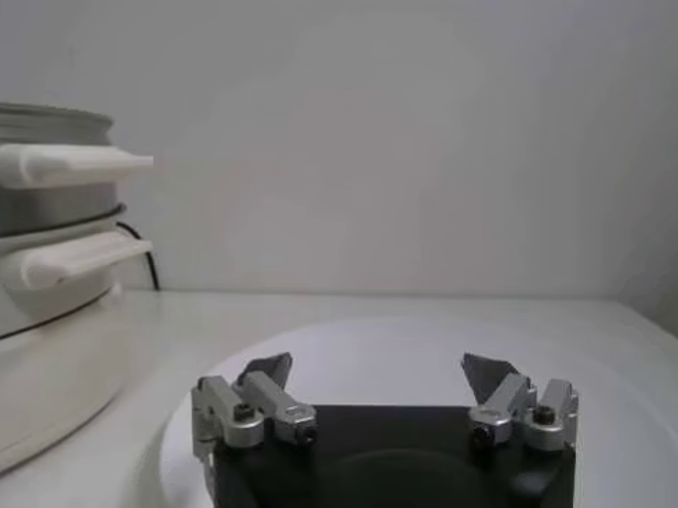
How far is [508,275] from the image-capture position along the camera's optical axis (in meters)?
0.604

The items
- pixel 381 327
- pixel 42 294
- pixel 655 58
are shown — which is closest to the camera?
pixel 42 294

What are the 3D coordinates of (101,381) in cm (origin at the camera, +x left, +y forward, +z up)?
(17.6, 34.0, -9.5)

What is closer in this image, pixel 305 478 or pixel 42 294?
pixel 305 478

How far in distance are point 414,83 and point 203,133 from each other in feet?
0.914

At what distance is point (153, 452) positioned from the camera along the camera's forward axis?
30.7cm

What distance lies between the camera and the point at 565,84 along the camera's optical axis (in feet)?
1.757

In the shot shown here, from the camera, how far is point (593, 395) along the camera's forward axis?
333 millimetres

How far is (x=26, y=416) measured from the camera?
28.4cm

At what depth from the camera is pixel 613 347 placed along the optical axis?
1.480 ft

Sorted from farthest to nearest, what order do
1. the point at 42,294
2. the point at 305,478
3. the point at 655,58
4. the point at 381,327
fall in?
the point at 655,58, the point at 381,327, the point at 42,294, the point at 305,478

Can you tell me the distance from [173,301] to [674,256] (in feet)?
2.194

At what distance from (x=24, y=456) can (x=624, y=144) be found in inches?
26.12

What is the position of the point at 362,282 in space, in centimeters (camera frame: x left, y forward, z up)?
(-3.3, 62.7, -3.9)

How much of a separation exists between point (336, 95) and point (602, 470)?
47.5cm

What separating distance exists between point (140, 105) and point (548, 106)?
1.710 ft

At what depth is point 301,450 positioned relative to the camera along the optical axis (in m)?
0.139

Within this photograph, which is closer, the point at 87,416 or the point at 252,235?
the point at 87,416

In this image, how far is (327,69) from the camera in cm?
56.0

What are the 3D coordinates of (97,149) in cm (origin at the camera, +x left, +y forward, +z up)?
(15.5, 29.5, 6.7)

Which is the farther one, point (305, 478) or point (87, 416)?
point (87, 416)

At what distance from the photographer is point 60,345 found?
301mm

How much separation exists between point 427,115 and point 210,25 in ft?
0.954
